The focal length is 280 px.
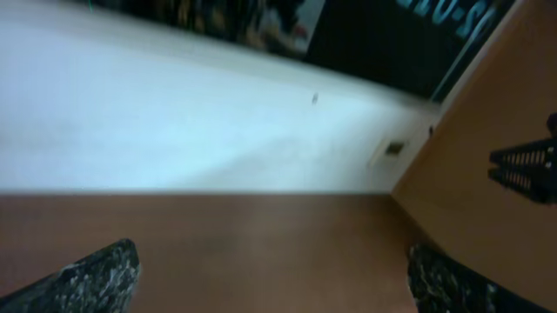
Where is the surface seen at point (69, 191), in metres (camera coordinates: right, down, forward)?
(-0.476, 0.078, 0.634)

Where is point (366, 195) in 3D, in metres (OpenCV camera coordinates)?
(0.347, 0.150, 1.116)

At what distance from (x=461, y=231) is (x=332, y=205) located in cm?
44.7

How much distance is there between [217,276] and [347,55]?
64.1 centimetres

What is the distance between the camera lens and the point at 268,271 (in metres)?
0.66

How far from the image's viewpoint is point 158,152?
26.13 inches

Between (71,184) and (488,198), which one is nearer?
(71,184)

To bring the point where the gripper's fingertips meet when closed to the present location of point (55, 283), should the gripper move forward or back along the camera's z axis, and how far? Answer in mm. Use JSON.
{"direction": "back", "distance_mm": 32}

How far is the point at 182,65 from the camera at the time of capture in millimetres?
564

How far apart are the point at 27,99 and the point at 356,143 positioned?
817mm

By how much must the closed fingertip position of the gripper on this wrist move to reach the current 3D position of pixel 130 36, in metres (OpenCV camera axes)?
(-0.264, -0.249, 0.406)

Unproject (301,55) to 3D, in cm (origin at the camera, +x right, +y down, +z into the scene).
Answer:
(5.6, -25.6, 70.8)

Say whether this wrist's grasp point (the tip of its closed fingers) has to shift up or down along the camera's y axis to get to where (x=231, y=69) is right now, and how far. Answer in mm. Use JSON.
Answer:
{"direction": "up", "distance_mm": 222}

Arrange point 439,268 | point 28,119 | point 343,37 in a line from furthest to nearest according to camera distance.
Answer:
point 343,37
point 28,119
point 439,268

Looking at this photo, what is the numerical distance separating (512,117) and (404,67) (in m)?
0.35

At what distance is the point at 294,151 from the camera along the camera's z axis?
32.86 inches

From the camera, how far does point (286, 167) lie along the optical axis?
86.3 centimetres

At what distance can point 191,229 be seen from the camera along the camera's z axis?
0.67m

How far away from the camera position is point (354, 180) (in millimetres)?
1042

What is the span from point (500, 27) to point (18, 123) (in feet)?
4.16

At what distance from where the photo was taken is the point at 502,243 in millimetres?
843

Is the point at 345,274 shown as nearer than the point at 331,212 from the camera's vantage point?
Yes

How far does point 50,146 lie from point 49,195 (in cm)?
12.3

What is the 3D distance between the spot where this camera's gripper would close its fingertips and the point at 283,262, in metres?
0.64

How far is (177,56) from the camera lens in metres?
0.55

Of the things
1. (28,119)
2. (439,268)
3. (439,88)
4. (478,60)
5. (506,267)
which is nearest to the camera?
(439,268)

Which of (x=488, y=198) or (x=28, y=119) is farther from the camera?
(x=488, y=198)
